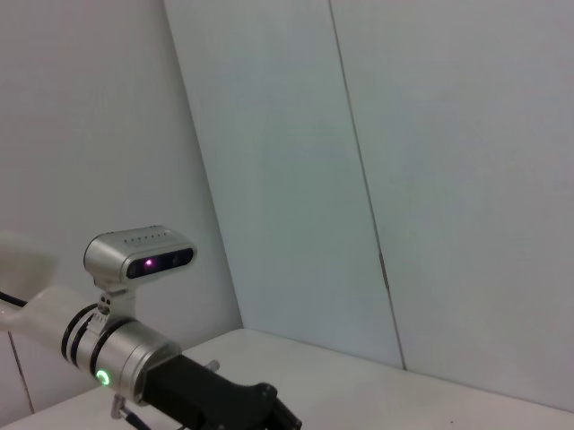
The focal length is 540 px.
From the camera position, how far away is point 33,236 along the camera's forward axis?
0.833m

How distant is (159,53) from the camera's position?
3.142ft

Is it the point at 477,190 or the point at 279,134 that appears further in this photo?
the point at 279,134

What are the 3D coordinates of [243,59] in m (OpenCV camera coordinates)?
(-0.074, -0.234, 0.809)

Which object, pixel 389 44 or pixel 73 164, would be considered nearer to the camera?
pixel 389 44

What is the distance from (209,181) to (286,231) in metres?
0.236

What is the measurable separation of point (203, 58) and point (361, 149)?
0.384m

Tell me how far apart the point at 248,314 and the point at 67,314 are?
0.554m

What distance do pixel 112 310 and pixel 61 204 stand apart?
457 mm

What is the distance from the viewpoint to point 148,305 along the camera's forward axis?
0.940m

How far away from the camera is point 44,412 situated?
2.702 feet

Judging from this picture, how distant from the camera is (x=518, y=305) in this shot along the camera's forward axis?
534 mm

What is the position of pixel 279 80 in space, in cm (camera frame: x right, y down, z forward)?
(-1.9, -18.9, 75.2)

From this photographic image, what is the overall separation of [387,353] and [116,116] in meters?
0.578

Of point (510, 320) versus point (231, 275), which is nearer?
point (510, 320)

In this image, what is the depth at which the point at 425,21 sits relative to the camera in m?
0.538

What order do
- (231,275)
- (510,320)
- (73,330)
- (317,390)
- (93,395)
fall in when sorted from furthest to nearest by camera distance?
(231,275), (93,395), (317,390), (510,320), (73,330)

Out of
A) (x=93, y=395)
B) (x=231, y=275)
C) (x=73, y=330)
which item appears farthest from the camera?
(x=231, y=275)

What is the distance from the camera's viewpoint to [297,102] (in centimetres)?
73.3

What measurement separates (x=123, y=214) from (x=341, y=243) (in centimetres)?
39.5

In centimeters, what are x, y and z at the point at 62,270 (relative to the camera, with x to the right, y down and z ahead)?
(-36.1, 8.5, 85.7)

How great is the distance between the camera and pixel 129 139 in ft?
3.026

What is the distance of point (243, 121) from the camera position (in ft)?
2.799
